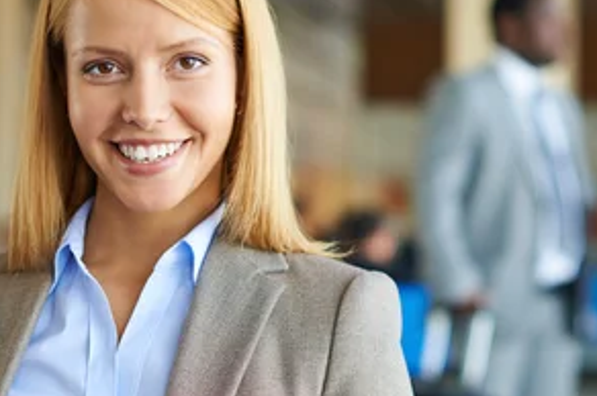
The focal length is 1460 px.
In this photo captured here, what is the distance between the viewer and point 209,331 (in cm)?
139

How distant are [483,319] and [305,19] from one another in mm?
14926

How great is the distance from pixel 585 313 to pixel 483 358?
1.11ft

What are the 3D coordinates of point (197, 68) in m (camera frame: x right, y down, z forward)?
(-0.10, -0.12, 1.42)

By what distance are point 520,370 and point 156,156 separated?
2890 millimetres

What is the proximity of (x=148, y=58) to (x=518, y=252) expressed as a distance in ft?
9.41

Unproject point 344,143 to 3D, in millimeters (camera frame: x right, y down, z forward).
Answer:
(608, -714, 19363)

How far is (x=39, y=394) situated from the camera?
1.43 metres

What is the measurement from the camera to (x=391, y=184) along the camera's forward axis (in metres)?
19.2

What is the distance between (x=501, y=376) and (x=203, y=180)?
8.98 ft

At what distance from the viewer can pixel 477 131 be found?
13.7 ft

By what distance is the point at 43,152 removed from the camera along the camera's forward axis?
61.5 inches

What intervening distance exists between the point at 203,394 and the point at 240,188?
231mm

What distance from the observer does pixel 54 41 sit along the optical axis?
1504 millimetres

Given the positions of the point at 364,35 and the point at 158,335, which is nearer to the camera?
the point at 158,335

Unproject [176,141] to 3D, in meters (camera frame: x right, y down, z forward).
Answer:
(-0.12, -0.05, 1.44)

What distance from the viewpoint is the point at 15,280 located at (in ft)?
4.98

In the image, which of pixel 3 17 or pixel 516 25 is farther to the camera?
pixel 3 17

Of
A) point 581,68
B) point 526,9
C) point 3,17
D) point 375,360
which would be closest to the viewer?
point 375,360

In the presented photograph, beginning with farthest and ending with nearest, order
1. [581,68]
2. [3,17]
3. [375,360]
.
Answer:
[581,68] → [3,17] → [375,360]

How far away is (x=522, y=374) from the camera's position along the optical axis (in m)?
4.19

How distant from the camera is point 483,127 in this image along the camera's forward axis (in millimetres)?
4167

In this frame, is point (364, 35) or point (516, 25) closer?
point (516, 25)
